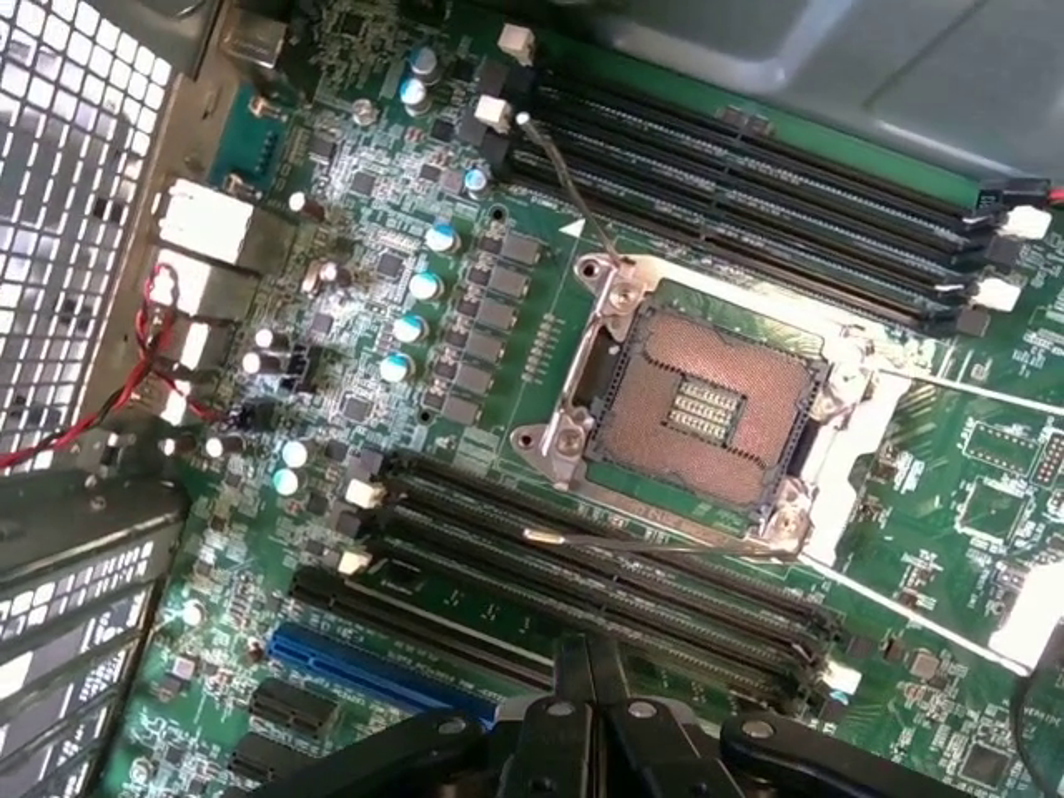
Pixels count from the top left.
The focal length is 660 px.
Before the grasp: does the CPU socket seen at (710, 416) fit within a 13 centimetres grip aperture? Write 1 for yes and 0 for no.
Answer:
1
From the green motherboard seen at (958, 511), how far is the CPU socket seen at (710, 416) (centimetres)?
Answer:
About 8.1 centimetres.
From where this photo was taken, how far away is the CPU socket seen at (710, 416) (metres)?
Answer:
I'd say 0.200 metres.
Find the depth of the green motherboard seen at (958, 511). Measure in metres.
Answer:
Close to 0.198 metres.
